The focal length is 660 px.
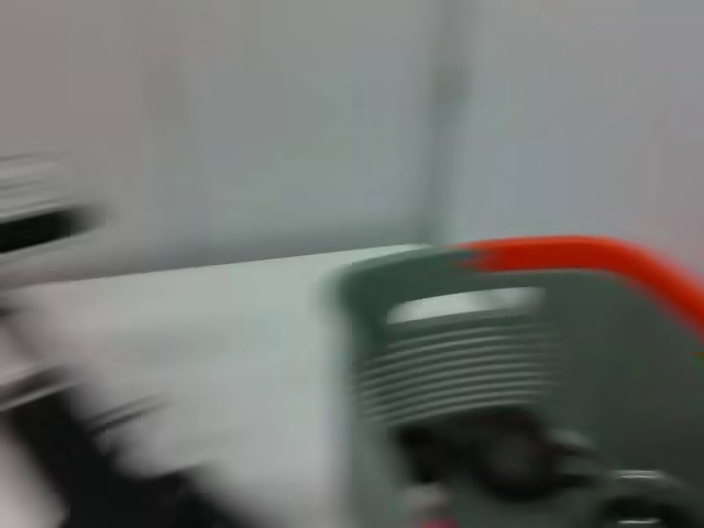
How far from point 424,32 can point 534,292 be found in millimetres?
334

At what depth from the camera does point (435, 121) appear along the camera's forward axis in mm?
771

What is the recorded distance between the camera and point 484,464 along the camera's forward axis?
50.7 centimetres

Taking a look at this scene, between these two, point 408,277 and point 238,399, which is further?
point 238,399

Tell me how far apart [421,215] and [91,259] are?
391 millimetres

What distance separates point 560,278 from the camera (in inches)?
19.99

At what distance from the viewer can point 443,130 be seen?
767 mm

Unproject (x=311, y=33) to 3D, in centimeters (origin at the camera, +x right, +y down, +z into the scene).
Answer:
(-4.6, -22.9, 66.0)

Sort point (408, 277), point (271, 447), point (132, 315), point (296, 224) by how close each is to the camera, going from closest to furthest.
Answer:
1. point (408, 277)
2. point (271, 447)
3. point (132, 315)
4. point (296, 224)

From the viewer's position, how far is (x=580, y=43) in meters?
0.54

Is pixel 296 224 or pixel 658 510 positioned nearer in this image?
pixel 658 510

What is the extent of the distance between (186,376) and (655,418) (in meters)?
0.39

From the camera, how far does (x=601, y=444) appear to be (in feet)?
1.83

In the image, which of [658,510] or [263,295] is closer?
[658,510]

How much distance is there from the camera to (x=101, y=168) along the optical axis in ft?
2.19

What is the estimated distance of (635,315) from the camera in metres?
0.50

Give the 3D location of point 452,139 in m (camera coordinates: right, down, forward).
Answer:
(0.105, -0.143, 0.749)

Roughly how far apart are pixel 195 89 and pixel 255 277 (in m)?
0.21

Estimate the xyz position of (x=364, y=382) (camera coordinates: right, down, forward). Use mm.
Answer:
(4, 87, 500)

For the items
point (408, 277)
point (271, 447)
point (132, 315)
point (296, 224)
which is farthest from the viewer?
point (296, 224)

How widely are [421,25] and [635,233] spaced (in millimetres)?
320

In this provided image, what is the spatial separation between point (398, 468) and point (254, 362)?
0.19m

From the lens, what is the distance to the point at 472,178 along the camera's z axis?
2.391 feet
